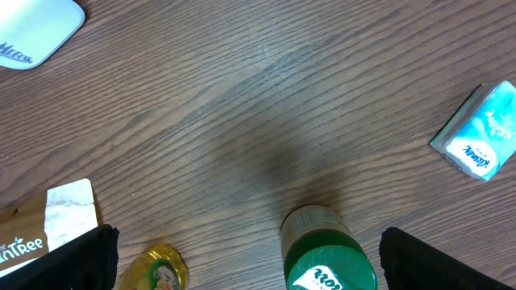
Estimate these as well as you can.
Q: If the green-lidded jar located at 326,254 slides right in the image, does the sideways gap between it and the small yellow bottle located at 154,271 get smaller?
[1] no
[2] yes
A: 1
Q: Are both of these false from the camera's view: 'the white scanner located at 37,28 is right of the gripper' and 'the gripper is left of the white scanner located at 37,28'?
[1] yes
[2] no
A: 1
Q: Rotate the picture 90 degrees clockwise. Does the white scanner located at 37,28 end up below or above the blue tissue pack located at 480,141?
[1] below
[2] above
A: 2
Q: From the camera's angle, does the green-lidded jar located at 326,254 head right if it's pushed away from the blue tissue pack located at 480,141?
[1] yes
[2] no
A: 2
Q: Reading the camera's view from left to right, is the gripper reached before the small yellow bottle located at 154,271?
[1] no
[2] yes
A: 1
